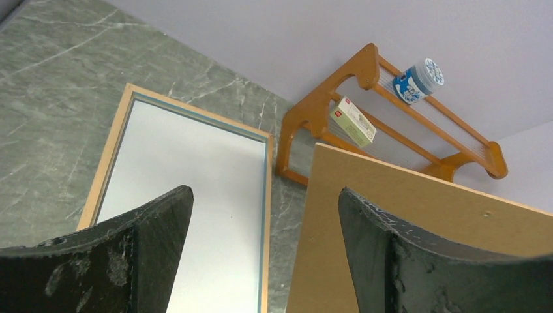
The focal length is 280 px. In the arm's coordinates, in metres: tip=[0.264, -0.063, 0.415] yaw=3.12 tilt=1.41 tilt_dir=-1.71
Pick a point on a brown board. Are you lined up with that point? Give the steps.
Brown board: at (473, 218)
Going straight down, the gripper lands at: (128, 266)
Gap right in the image: about 0.125 m
Gap up in the image: about -0.004 m
Image right, in the arm's axes = (cos(yaw), sin(yaw)) = (cos(3.12), sin(3.12)) = (-1.000, 0.022)
Image up, in the arm's axes = (-sin(yaw), cos(yaw)) = (-0.022, -1.000)
Move = gap right * image right + gap up * image up = 0.125 * (-1.000, 0.022) + (-0.004) * (-0.022, -1.000) = (-0.125, 0.007) m
New position = tip + move = (0.264, -0.063) + (-0.125, 0.007) = (0.139, -0.056) m
Length of the move = sqrt((-0.125)^2 + 0.007^2) = 0.125 m
Lined up (within 0.02 m)? 0.125 >= 0.02, so no
